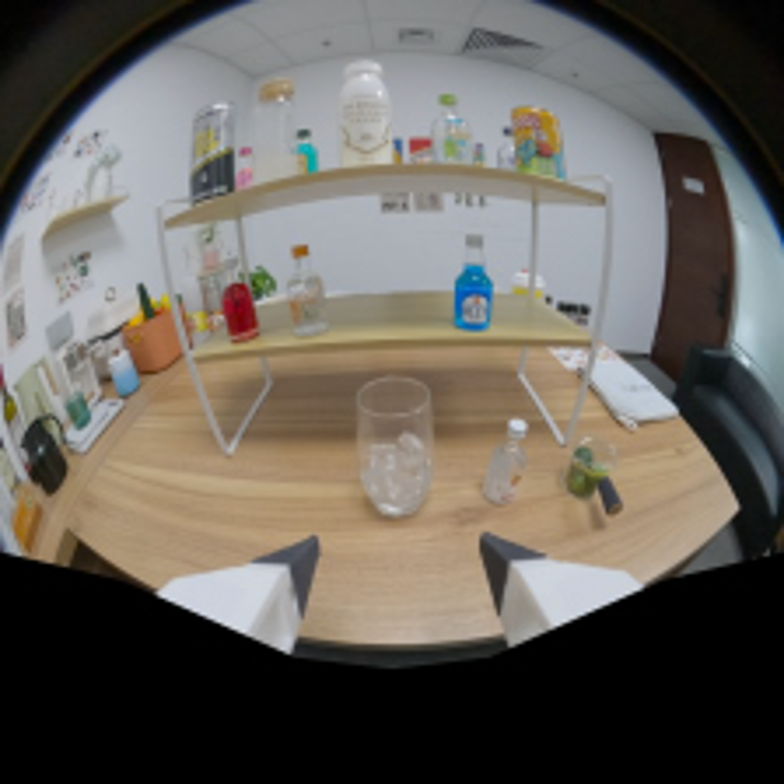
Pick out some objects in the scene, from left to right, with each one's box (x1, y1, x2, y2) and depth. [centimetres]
orange box: [122, 312, 182, 374]; 60.3 cm
two-tier wooden shelf: [158, 164, 612, 455]; 34.6 cm
red liquid bottle: [224, 284, 259, 343]; 30.3 cm
clear glass bottle: [287, 245, 329, 336]; 28.8 cm
clear glass bottle: [298, 130, 318, 175]; 28.8 cm
clear drinking glass: [357, 378, 434, 518]; 29.8 cm
blue liquid bottle: [455, 234, 494, 332]; 28.4 cm
small clear bottle: [483, 420, 528, 504]; 27.9 cm
clear glass bottle: [497, 126, 514, 172]; 27.6 cm
clear drinking glass: [564, 438, 616, 500]; 28.0 cm

